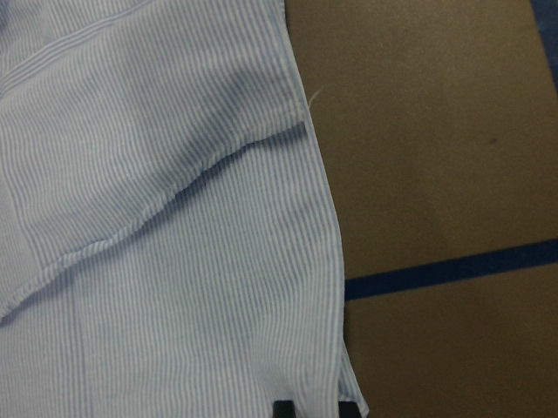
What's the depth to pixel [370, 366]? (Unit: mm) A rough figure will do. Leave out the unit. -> 186
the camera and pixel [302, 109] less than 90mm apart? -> No
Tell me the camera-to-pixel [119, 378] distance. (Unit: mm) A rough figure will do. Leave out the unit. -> 211
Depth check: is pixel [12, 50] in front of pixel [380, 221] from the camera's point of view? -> No
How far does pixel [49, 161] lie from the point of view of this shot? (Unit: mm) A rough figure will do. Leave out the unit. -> 226
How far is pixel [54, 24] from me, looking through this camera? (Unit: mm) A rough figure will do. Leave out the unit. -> 232
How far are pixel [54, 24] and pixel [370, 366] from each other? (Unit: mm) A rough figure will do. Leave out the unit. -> 252
